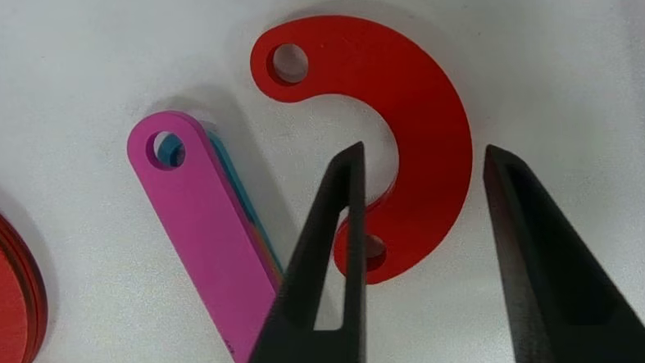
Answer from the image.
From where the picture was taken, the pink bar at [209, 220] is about 13.6cm away.
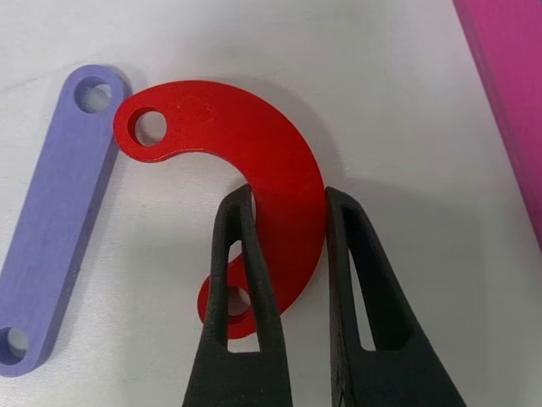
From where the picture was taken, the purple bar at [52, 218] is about 12.5cm away.
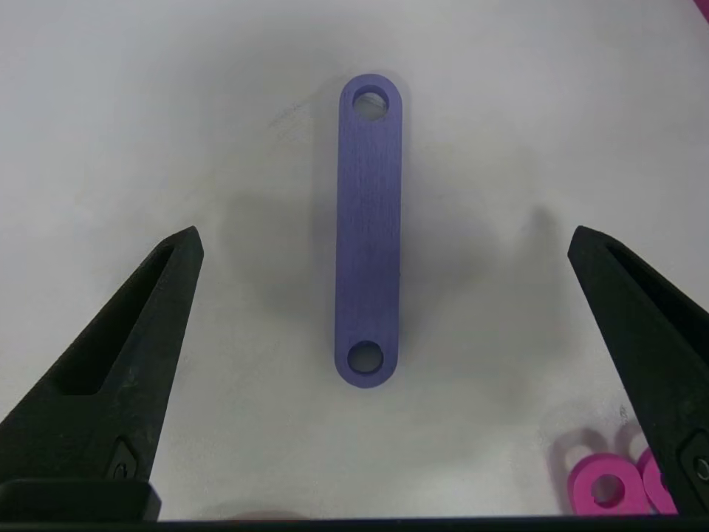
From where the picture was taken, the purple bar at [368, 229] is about 13.3cm away.
